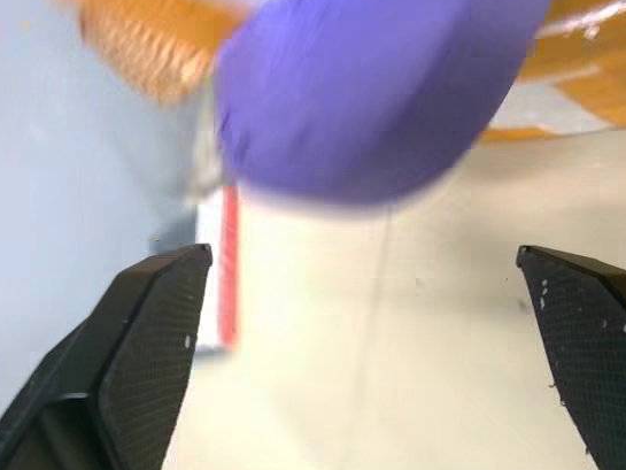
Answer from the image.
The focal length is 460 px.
please estimate depth for the spot at pixel [587, 359]
(1) 3.1 inches
(2) 1.6 inches
1

Depth of the spot at pixel [211, 169] from the viewer?
(1) 20.4 inches
(2) 10.2 inches
1

Checking: how far is the spot at pixel [26, 401] from my camera right now?
(1) 2.3 inches
(2) 3.6 inches
1

What's the distance to the spot at pixel [191, 341] from the camera position?
(1) 3.6 inches
(2) 5.9 inches
1

